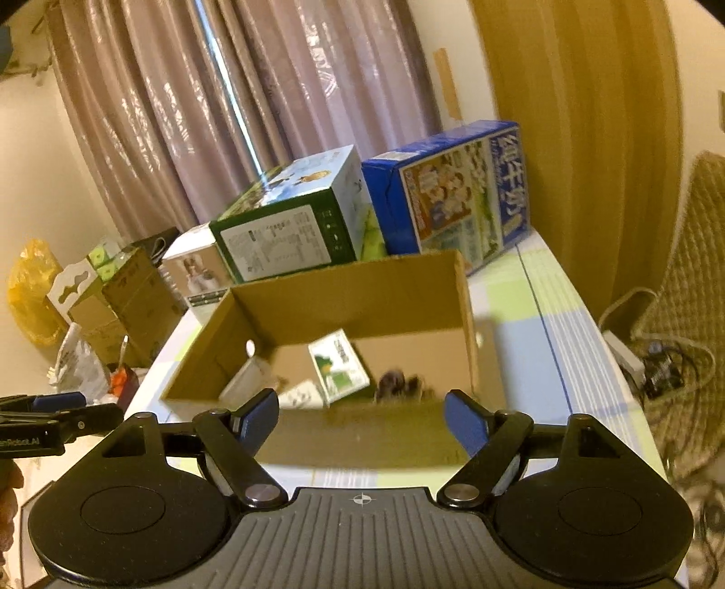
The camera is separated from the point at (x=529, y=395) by 14 inches.
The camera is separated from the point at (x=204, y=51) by 40 inches.
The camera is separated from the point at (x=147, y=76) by 42 inches.
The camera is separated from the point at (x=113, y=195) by 59 inches.
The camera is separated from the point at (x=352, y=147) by 23 inches.
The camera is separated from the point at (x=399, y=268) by 17 inches.
